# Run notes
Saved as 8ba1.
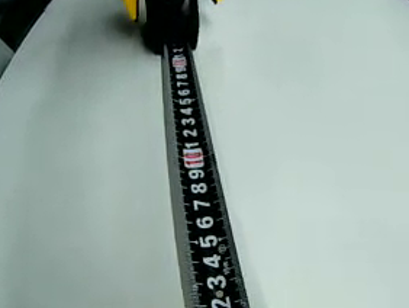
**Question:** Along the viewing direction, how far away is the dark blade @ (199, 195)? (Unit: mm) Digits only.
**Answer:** 157

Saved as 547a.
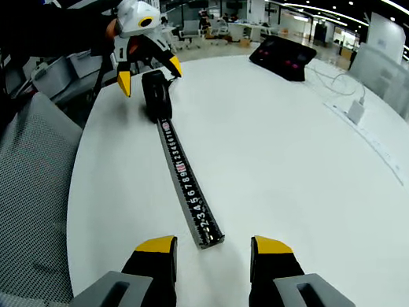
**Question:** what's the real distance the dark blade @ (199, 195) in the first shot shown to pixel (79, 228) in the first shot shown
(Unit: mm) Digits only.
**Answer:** 70

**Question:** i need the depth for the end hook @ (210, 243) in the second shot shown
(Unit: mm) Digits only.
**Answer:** 142

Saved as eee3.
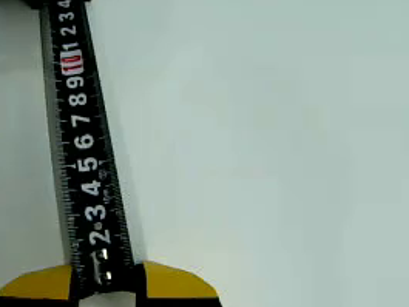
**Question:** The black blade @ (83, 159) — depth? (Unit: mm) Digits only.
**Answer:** 118

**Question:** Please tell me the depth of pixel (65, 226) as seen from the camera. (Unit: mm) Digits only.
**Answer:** 129

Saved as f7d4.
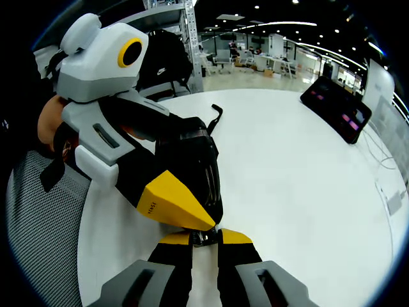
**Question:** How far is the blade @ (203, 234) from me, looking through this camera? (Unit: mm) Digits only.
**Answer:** 112

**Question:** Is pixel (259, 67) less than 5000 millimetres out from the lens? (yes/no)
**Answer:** Yes.

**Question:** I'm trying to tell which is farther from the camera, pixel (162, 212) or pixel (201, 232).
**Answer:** pixel (201, 232)

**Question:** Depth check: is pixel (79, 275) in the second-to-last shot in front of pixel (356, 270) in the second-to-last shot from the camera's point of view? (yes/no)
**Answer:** Yes.

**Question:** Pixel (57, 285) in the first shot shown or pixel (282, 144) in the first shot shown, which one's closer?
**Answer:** pixel (57, 285) in the first shot shown

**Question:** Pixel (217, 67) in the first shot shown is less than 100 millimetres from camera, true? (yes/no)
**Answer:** No.

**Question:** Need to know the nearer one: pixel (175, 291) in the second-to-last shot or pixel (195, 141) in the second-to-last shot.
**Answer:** pixel (175, 291) in the second-to-last shot

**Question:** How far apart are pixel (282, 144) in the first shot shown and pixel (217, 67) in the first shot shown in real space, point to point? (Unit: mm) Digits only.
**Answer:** 91

